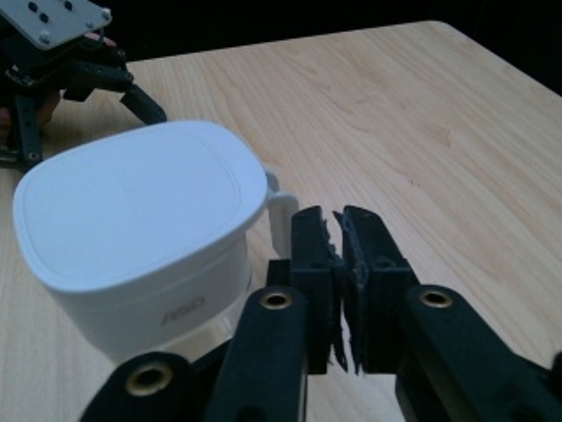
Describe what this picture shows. A black robot gripper is next to a white lidded plastic container with a handle on a light wood-grain table, with part of another dark mechanical device at the upper left.
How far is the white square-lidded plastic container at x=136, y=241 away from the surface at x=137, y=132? About 6.0 cm.
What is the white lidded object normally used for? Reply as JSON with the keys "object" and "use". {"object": "white lidded plastic container", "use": "holding and storing things such as food or drink"}
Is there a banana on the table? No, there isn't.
